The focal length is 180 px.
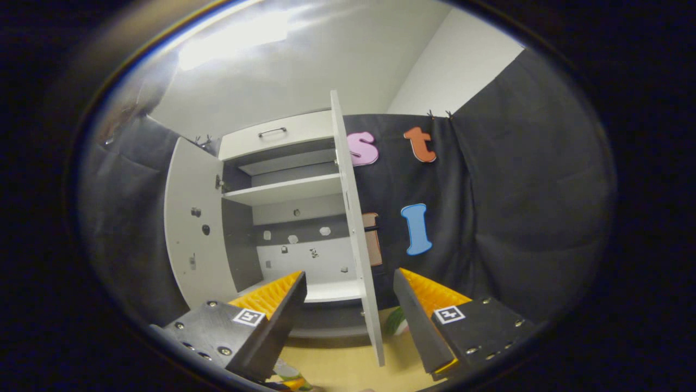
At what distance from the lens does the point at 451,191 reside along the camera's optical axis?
913mm

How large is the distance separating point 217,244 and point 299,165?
544 mm

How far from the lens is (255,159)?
62.9 cm

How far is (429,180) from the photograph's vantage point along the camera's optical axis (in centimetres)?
93.6

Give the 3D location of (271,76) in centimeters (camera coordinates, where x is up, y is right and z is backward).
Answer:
(158.5, -88.0, -133.4)

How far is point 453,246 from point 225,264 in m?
1.136

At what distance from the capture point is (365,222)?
872mm

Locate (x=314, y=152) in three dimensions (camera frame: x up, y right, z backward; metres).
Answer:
(0.223, -0.141, -0.678)

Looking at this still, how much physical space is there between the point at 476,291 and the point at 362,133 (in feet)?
4.657

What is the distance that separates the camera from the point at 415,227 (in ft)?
2.906

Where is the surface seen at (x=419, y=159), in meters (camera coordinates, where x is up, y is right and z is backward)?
(0.276, 0.420, -0.949)

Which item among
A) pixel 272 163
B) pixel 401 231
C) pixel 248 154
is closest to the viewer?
pixel 248 154

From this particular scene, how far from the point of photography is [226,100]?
1.425 meters

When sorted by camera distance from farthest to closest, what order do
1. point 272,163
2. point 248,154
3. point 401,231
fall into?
1. point 401,231
2. point 272,163
3. point 248,154

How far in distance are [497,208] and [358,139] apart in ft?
3.105

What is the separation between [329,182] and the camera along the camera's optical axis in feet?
2.007

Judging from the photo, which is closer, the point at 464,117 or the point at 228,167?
the point at 228,167

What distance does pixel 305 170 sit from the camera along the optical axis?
84.1cm

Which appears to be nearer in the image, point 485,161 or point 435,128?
point 485,161

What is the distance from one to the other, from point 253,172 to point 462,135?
1.311 meters

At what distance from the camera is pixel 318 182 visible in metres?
0.594

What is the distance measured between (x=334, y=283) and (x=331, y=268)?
0.362ft

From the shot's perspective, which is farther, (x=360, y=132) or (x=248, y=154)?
(x=360, y=132)
